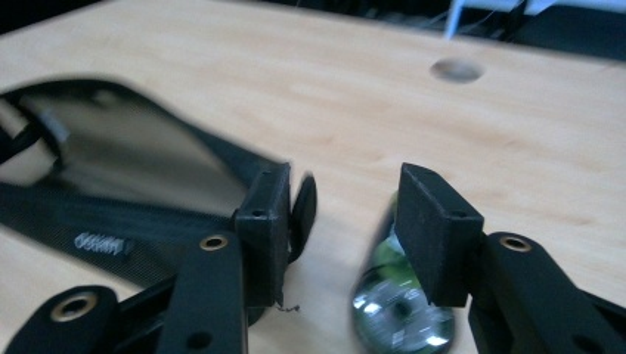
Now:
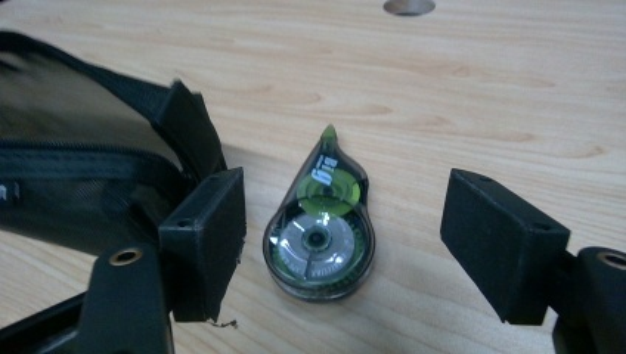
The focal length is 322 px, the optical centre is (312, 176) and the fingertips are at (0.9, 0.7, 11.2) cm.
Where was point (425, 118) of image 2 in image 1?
[483, 191]
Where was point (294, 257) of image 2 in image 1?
[380, 326]
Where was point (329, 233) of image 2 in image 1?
[414, 308]
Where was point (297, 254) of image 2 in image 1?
[383, 323]
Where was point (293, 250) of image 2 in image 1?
[378, 318]
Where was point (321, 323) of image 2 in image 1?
out of view
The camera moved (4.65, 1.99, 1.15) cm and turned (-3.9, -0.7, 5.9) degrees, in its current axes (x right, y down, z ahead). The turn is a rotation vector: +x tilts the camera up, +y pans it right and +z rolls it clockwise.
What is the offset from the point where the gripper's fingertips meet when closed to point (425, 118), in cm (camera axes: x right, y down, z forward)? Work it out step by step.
In image 1: (483, 191)
Lens distortion: small
Corrected for the turn = (483, 191) rotated by (3.9, 0.7, -5.9) degrees = (488, 151)
Disparity in x = 488 - 425 = 63 px
Pixels from centre = 488 - 312 = 176 px
Depth = (focal length * move right - pixels from centre * move ahead) / disparity = (322 * 4.65 - 176 * 1.15) / 63 = (1497.3 - 202.4) / 63 = 1294.9 / 63 = 20.6 cm
Right of the camera = (x - centre x) * depth / focal length = (425 - 312) * 20.6 / 322 = 7.2 cm
Down from the camera = (y - centre y) * depth / focal length = (118 - 176) * 20.6 / 322 = -3.7 cm
Offset = (right, down, depth) - fingertips = (7.2, -3.7, 20.6) - (0.9, 0.7, 11.2) = (6.3, -4.4, 9.4) cm
Between the fingers? no
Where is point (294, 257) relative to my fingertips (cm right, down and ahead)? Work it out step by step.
In image 1: (380, 326)
Lens distortion: small
Corrected for the turn = (380, 326) rotated by (3.9, 0.7, -5.9) degrees = (396, 293)
Disparity in x = 396 - 294 = 102 px
Pixels from centre = 396 - 312 = 84 px
Depth = (focal length * move right - pixels from centre * move ahead) / disparity = (322 * 4.65 - 84 * 1.15) / 102 = (1497.3 - 96.6) / 102 = 1400.7 / 102 = 13.7 cm
Right of the camera = (x - centre x) * depth / focal length = (294 - 312) * 13.7 / 322 = -0.8 cm
Down from the camera = (y - centre y) * depth / focal length = (257 - 176) * 13.7 / 322 = 3.4 cm
Offset = (right, down, depth) - fingertips = (-0.8, 3.4, 13.7) - (0.9, 0.7, 11.2) = (-1.7, 2.7, 2.5) cm
Between the fingers? no
